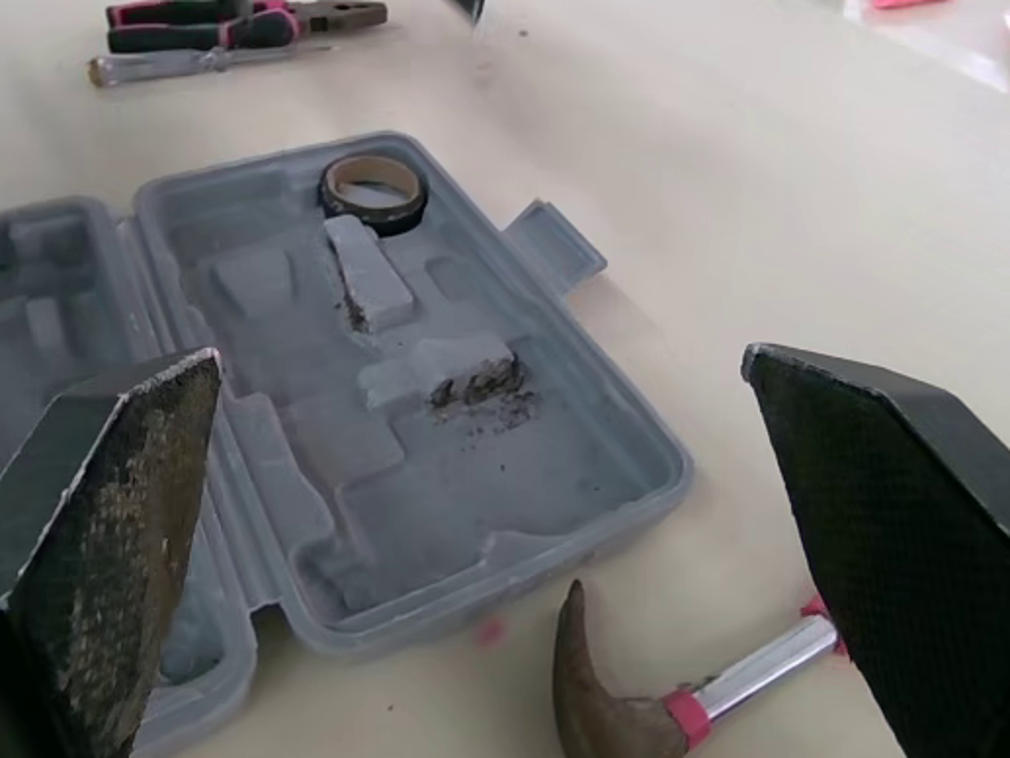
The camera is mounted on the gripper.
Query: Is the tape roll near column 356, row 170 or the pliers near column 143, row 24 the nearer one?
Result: The tape roll
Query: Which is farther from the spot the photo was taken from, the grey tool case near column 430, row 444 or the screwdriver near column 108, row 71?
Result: The screwdriver
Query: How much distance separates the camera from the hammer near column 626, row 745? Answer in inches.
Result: Around 6.8 inches
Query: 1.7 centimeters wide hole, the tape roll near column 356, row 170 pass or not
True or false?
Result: False
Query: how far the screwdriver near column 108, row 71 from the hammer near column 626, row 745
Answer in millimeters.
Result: Around 371 millimeters
